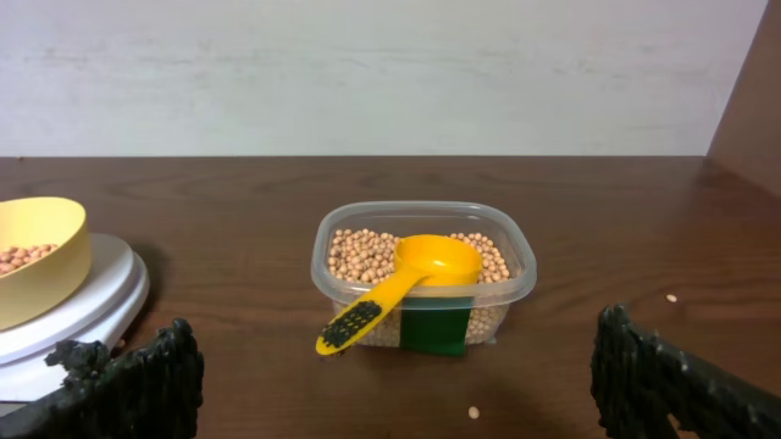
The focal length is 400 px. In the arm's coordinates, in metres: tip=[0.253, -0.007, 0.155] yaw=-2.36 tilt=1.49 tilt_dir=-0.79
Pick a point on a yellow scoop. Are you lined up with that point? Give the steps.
Yellow scoop: at (437, 261)
Where the gripper would land, going straight down: below the picture
Gap right in the picture ≈ 0.038 m
Gap up in the picture ≈ 0.173 m
Picture right, in the arm's axes = (cos(yaw), sin(yaw)) = (cos(-2.36), sin(-2.36)) = (-0.710, -0.704)
Picture up, in the arm's axes = (-sin(yaw), cos(yaw)) = (0.704, -0.710)
Move = gap right × picture right + gap up × picture up = 0.038 × (-0.710, -0.704) + 0.173 × (0.704, -0.710) = (0.095, -0.150) m
Goal = tip + move = (0.253, -0.007) + (0.095, -0.150) = (0.348, -0.157) m
Distance to move = √(0.095² + (-0.150)²) = 0.178 m
Lined up (within 0.02 m)? 0.178 ≥ 0.02, so no
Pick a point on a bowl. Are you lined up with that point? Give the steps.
Bowl: at (44, 220)
Where the gripper would land, going straight down: below the picture
Gap right in the picture ≈ -0.279 m
Gap up in the picture ≈ 0.212 m
Picture right, in the arm's axes = (cos(yaw), sin(yaw)) = (cos(-2.36), sin(-2.36)) = (-0.710, -0.704)
Picture up, in the arm's axes = (-sin(yaw), cos(yaw)) = (0.704, -0.710)
Move = gap right × picture right + gap up × picture up = -0.279 × (-0.710, -0.704) + 0.212 × (0.704, -0.710) = (0.347, 0.046) m
Goal = tip + move = (0.253, -0.007) + (0.347, 0.046) = (0.600, 0.039) m
Distance to move = √(0.347² + 0.046²) = 0.350 m
Lined up (within 0.02 m)? 0.350 ≥ 0.02, so no
